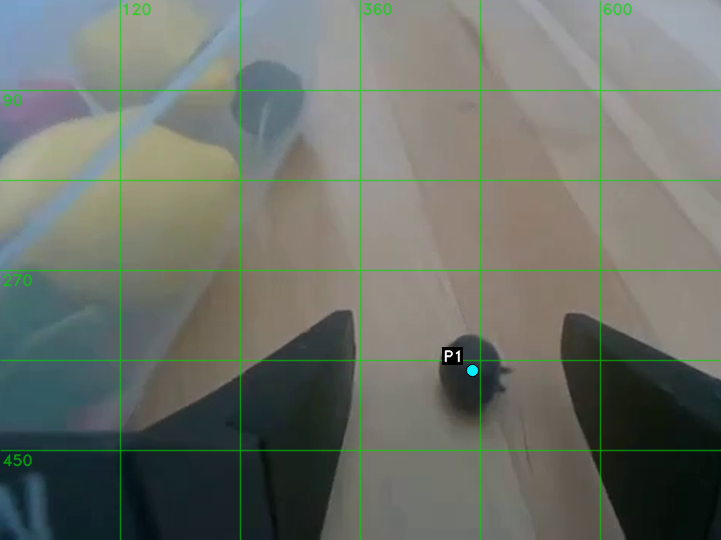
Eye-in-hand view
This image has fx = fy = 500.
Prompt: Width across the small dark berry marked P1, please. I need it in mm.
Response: 16mm

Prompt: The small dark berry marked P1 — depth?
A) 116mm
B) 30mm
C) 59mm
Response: A)

